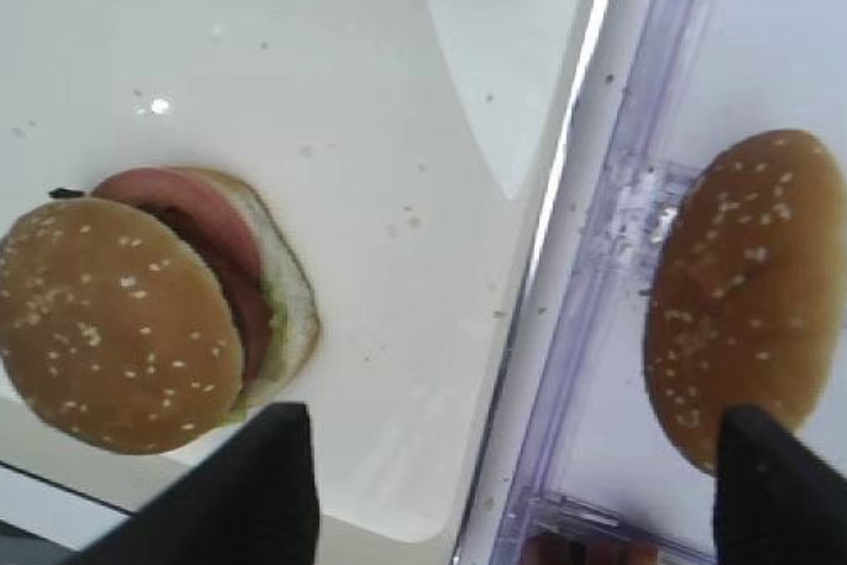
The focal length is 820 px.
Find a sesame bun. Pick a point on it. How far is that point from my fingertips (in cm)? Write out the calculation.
Where the fingertips would meet: pixel (515, 468), depth ≈ 11.9 cm
Sesame bun: pixel (754, 278), depth ≈ 17.9 cm
Ahead = object depth - fingertip depth = 17.9 - 11.9 = 6.0 cm
Right of the fingertips ≈ 5.2 cm
Down from the fingertips ≈ -2.5 cm
Distance = √(ahead² + right² + down²) = √(6.0² + 5.2² + (-2.5)²) = 8.3 cm
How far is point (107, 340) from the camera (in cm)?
24.2
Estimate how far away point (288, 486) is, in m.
0.106
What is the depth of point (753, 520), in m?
0.102
